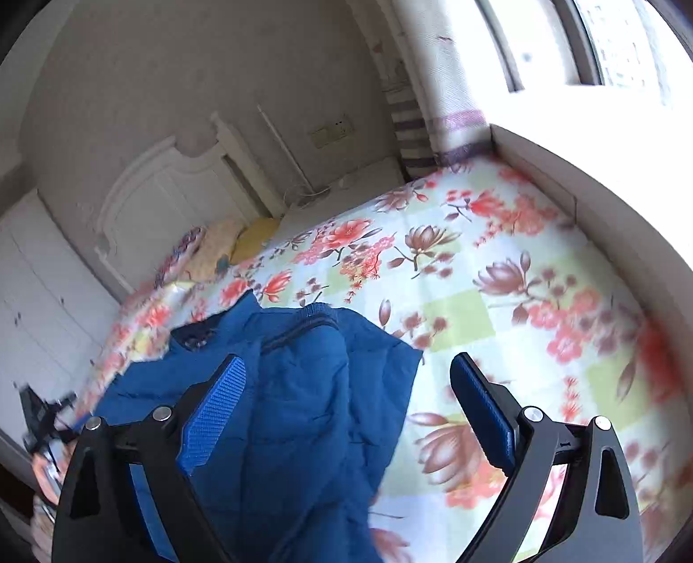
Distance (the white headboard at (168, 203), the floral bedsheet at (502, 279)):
151.4 cm
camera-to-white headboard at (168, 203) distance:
119.2 cm
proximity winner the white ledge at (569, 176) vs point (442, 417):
point (442, 417)
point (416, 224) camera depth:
35.7 cm
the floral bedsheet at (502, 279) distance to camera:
22.8 cm
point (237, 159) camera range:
104.8 cm
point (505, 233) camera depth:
26.4 cm
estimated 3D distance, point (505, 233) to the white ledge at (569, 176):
10.3 cm
